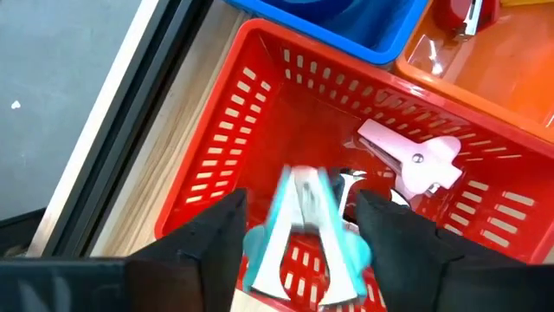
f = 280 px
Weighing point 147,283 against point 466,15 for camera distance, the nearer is point 147,283.
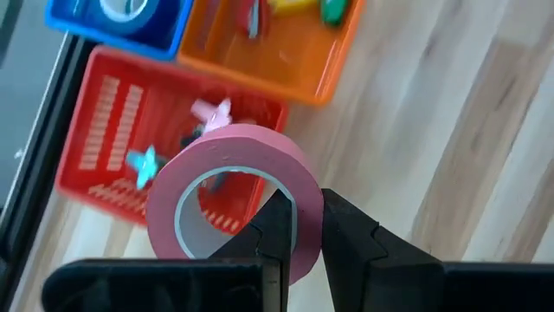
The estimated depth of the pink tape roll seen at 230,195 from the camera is 24.2 cm.
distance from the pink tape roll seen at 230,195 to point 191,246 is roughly 14.2 cm
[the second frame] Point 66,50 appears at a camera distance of 25.2 cm.
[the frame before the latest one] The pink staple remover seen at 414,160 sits 13.2 cm from the camera.
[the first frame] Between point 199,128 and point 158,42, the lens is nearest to point 199,128.
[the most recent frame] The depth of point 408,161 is 22.4 cm.
